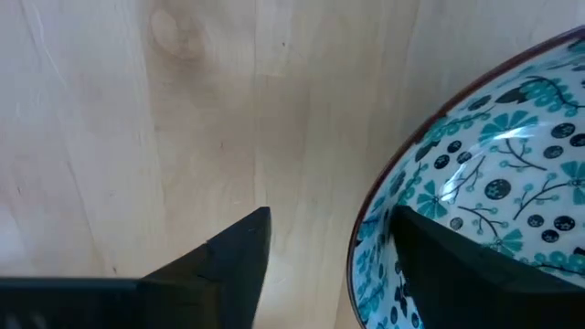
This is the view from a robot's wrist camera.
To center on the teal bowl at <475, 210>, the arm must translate right.
